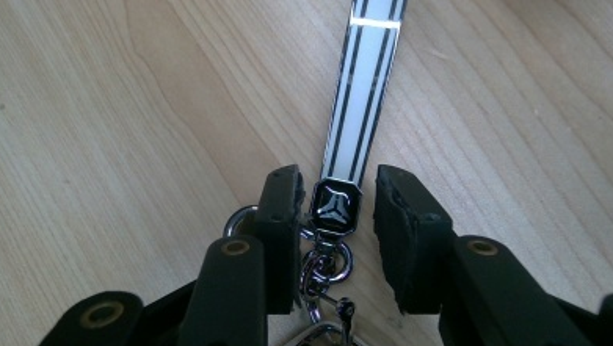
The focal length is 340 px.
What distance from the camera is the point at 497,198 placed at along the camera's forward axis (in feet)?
0.380

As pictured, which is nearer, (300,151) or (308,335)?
(308,335)

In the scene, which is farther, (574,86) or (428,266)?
(574,86)

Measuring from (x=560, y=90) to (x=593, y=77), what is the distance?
12 mm

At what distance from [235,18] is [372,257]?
10.5 centimetres

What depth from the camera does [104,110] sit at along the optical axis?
136mm

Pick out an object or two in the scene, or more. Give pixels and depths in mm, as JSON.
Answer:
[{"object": "keychain", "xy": [330, 246], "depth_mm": 94}, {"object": "pale emblem", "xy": [336, 205], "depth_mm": 91}]

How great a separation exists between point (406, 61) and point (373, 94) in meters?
0.027

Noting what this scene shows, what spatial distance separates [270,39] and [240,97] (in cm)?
2.5

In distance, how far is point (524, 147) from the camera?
0.382 ft

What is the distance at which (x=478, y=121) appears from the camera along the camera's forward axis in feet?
0.391

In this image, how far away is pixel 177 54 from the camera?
0.135 meters

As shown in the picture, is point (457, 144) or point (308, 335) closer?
point (308, 335)

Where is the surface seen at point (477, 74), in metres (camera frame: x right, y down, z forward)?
(0.061, -0.035, 0.121)

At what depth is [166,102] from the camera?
0.133m

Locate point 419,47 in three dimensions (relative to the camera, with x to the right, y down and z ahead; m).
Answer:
(0.041, -0.046, 0.125)

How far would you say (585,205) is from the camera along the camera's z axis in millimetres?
112

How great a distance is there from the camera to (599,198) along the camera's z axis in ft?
0.368
